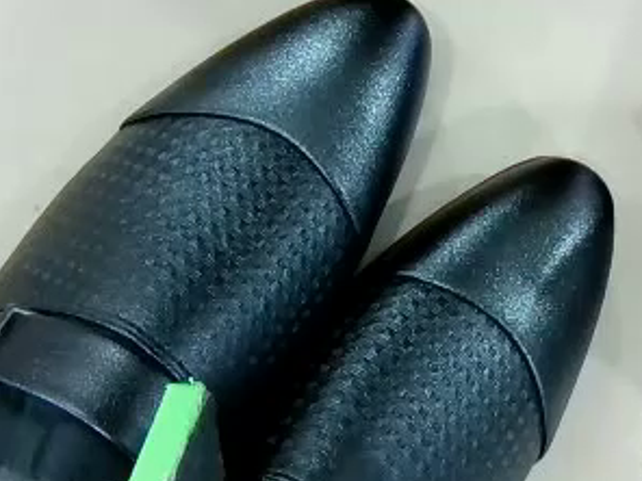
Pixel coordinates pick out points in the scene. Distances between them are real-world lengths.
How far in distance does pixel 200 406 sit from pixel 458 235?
10.9 cm

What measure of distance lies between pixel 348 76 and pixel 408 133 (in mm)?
28

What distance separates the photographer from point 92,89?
26.2 centimetres

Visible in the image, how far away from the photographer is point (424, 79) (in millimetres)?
244

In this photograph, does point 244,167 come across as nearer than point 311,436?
No

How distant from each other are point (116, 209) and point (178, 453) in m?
0.100

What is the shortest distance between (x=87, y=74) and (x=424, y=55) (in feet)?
0.382

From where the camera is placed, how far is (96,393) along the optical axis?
0.175m

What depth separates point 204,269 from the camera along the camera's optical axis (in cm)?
19.7

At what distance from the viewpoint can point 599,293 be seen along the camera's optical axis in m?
0.236

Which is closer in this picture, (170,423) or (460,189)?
(170,423)

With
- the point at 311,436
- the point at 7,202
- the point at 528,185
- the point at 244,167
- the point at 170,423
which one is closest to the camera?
the point at 170,423

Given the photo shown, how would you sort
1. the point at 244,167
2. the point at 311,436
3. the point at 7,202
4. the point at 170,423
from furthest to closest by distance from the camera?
the point at 7,202, the point at 244,167, the point at 311,436, the point at 170,423

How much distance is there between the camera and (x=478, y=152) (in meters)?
0.266

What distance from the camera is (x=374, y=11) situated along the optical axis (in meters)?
0.233

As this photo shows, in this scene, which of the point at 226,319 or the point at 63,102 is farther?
the point at 63,102

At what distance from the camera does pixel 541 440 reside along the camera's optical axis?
22.7 centimetres

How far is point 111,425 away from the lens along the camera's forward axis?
0.565 ft

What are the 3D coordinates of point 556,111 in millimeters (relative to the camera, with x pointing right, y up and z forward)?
(83, 46, 268)

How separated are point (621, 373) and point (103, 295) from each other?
0.178 meters

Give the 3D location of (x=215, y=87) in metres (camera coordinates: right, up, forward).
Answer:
(-0.031, 0.044, 0.227)

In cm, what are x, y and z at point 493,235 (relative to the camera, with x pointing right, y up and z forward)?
(4.9, 0.1, 22.2)

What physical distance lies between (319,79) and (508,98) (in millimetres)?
80
